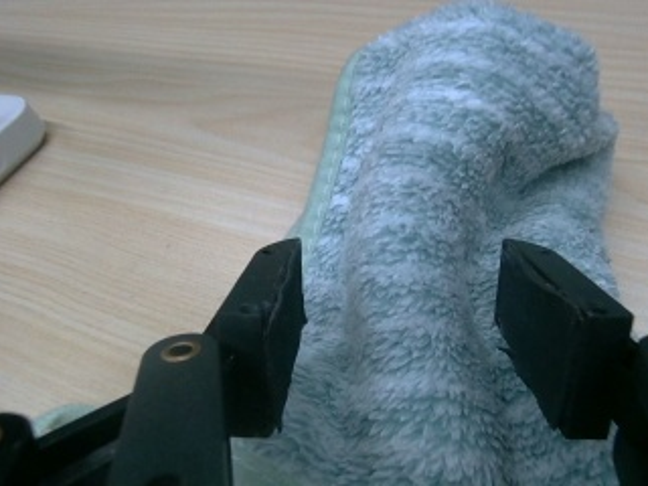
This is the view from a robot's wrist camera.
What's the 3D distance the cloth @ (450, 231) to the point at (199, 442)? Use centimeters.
Somewhere around 6.4 centimeters.
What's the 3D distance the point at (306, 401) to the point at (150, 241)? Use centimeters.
Somewhere around 11.0 centimeters.
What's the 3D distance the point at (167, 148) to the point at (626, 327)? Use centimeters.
Somewhere around 19.3 centimeters.
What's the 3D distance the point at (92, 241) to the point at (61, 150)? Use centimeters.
Somewhere around 6.7 centimeters.
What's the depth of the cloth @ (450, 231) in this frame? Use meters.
Maybe 0.093 meters.
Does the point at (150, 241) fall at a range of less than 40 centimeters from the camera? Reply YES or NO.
YES
